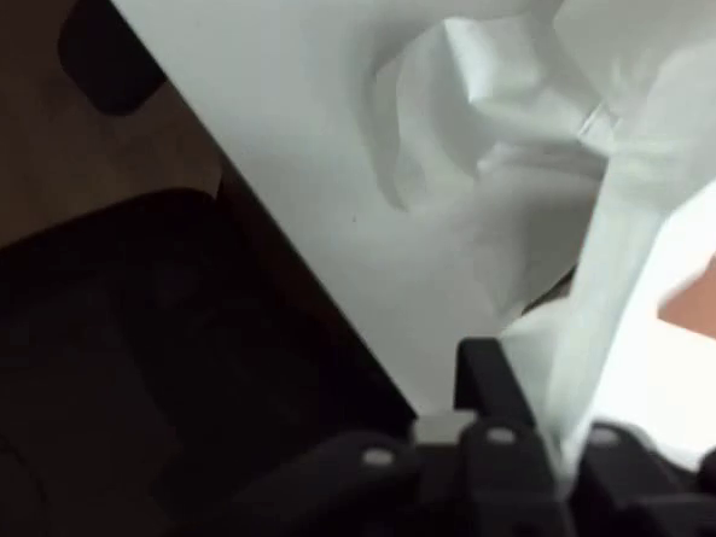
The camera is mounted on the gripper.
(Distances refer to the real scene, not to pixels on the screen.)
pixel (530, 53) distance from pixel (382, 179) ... 0.117 metres
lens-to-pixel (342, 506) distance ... 0.109 metres
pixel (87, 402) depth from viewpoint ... 0.631 metres
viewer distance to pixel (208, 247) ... 0.742 metres
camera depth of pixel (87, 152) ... 1.500 metres
